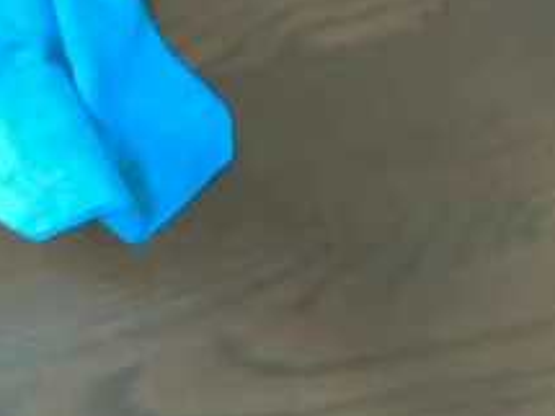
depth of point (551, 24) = 64.6 cm
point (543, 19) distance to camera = 64.8 cm
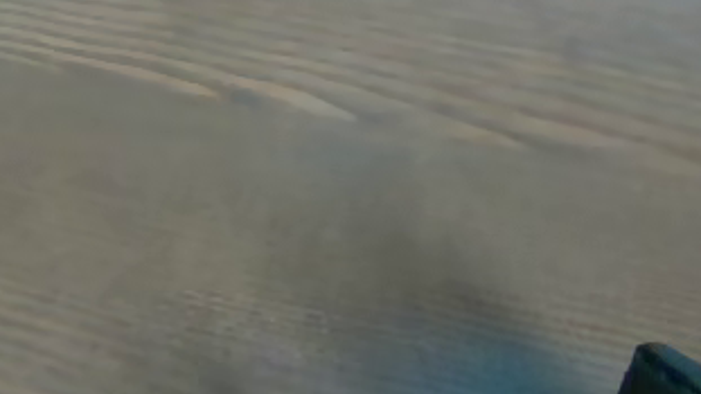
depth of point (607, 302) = 27.6 cm
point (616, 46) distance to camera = 37.3 cm
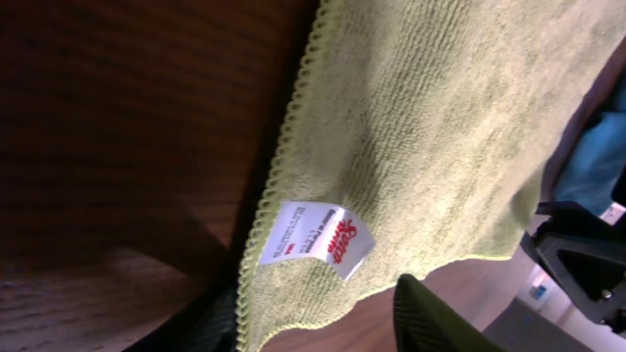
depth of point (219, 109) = 6.7 cm
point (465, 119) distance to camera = 14.0 cm
